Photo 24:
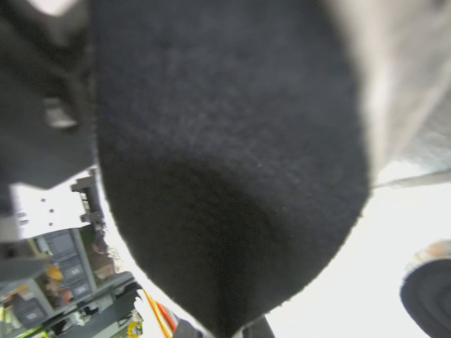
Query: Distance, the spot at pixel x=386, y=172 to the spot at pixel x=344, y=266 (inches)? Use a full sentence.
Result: The distance of the spot at pixel x=386, y=172 from the spot at pixel x=344, y=266 is about 3.3 inches.
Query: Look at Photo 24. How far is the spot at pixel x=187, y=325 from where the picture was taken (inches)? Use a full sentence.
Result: The estimated depth of the spot at pixel x=187, y=325 from the camera is 2.5 inches.
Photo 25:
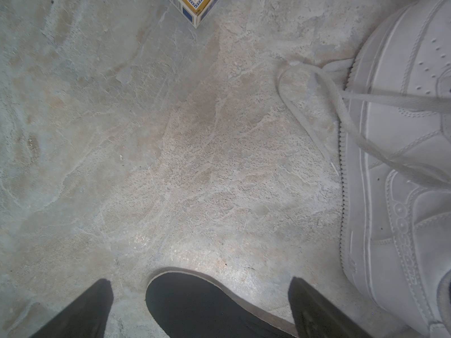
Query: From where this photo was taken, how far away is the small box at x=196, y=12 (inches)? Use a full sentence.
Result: The image puts the small box at x=196, y=12 at a depth of 7.1 inches.
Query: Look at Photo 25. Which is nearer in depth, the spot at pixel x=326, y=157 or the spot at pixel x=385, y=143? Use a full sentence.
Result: Of the spot at pixel x=326, y=157 and the spot at pixel x=385, y=143, the camera is closer to the spot at pixel x=385, y=143.
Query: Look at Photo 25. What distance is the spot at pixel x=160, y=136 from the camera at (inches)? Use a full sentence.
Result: The z-distance from the camera to the spot at pixel x=160, y=136 is 7.8 inches.
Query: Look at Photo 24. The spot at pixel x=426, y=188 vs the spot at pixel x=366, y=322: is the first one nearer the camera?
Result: Yep.
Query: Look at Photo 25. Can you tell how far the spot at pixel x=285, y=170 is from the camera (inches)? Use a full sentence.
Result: The camera is separated from the spot at pixel x=285, y=170 by 8.7 inches.
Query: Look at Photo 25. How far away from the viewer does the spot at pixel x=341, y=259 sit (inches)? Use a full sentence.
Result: Measured from the camera, the spot at pixel x=341, y=259 is 9.4 inches away.
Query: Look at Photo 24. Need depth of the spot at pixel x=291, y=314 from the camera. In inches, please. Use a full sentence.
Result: From the lens, the spot at pixel x=291, y=314 is about 8.7 inches away.
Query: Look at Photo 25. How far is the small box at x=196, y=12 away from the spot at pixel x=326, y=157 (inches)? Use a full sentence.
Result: The straight-line distance between the small box at x=196, y=12 and the spot at pixel x=326, y=157 is 7.5 inches.
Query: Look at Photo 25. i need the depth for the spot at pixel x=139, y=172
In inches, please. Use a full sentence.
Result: The spot at pixel x=139, y=172 is at a depth of 7.7 inches.
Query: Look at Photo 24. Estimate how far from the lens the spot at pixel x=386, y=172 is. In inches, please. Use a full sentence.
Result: The distance between the lens and the spot at pixel x=386, y=172 is 5.3 inches.
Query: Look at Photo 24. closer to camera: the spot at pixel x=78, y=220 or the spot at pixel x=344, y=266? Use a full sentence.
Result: From the camera's viewpoint, the closer of the spot at pixel x=78, y=220 and the spot at pixel x=344, y=266 is the spot at pixel x=344, y=266.
